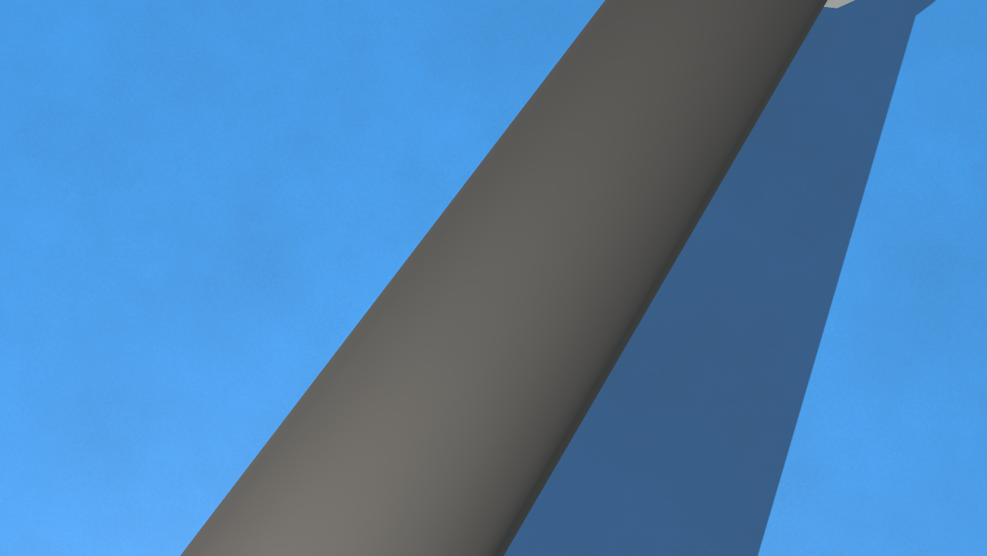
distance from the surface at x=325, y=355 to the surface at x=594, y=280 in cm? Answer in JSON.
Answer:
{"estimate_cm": 28.7}
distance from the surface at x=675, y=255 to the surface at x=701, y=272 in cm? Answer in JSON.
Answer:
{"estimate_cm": 25.0}
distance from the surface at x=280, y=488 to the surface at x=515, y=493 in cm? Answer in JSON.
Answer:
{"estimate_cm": 4.5}
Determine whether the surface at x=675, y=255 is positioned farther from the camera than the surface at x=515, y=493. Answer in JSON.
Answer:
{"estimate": true}
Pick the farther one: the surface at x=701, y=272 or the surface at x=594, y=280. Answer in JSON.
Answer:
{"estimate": "surface at x=701, y=272"}
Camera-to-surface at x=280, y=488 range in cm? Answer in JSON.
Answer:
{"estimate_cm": 40.1}
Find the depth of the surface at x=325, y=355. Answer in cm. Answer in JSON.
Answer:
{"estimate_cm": 75.1}
